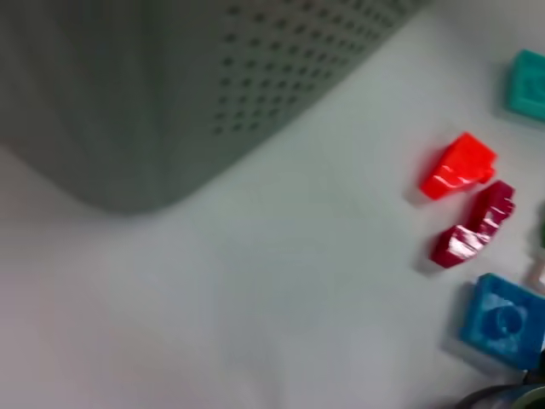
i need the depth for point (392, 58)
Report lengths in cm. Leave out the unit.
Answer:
27.1
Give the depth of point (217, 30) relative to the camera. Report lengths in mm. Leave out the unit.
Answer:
121
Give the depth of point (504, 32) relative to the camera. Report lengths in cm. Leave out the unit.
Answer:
28.9
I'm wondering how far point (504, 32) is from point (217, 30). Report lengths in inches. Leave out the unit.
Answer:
8.9
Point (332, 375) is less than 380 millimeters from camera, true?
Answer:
yes
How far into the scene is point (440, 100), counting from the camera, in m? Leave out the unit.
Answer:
0.268
